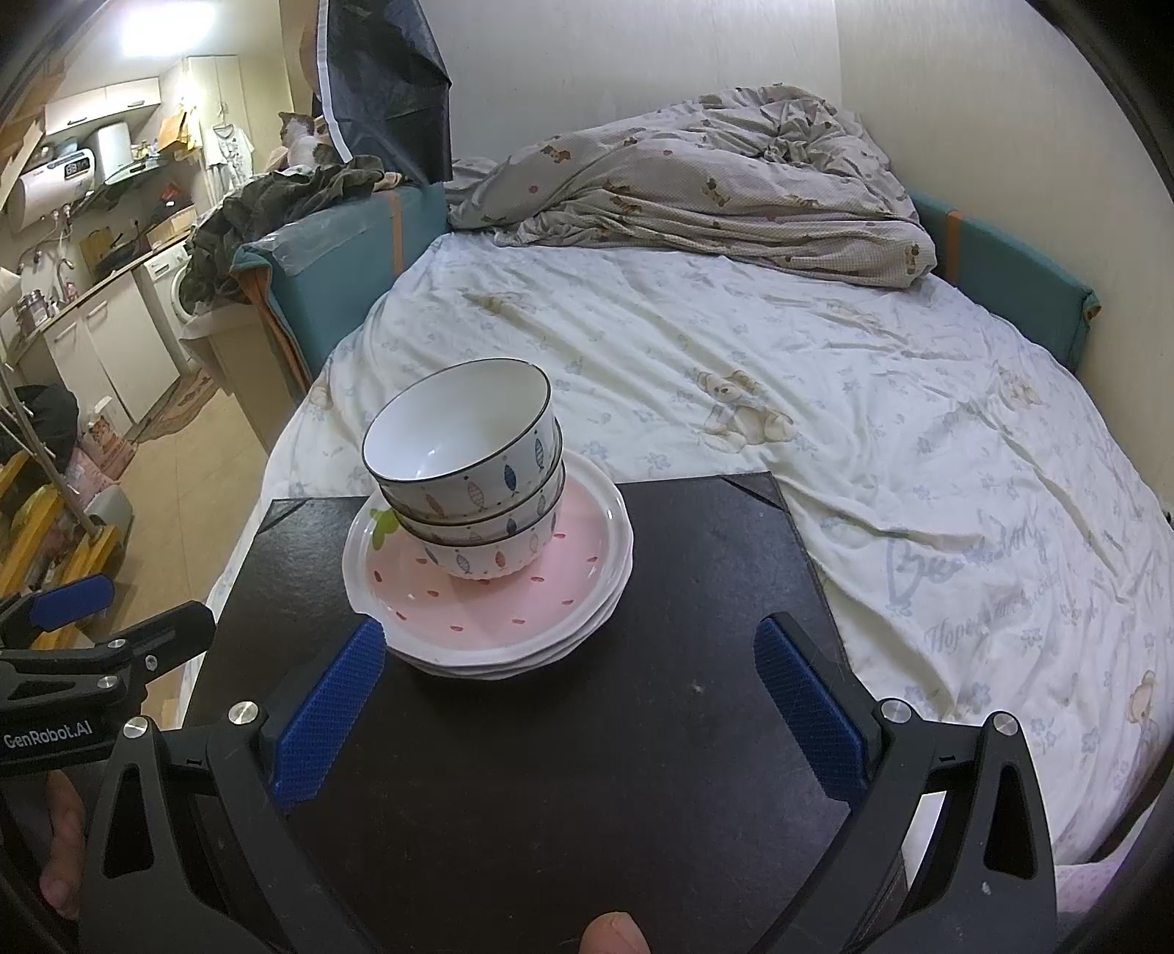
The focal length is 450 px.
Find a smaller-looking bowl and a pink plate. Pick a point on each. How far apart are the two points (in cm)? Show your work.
Smaller-looking bowl: pixel (486, 561), depth ~ 25.3 cm
Pink plate: pixel (446, 621), depth ~ 27.1 cm
Gap in the image plane ~ 5.2 cm
Depth gap = 27.1 - 25.3 = 1.8 cm
Total distance = sqrt(gap in the image plane**2 + depth gap**2) = sqrt(5.2**2 + 1.8**2) = 5.5 cm
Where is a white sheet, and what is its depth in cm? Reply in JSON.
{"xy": [870, 415], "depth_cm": 40.0}
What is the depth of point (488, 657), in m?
0.231
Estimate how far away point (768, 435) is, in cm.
40.2
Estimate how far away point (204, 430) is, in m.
1.425
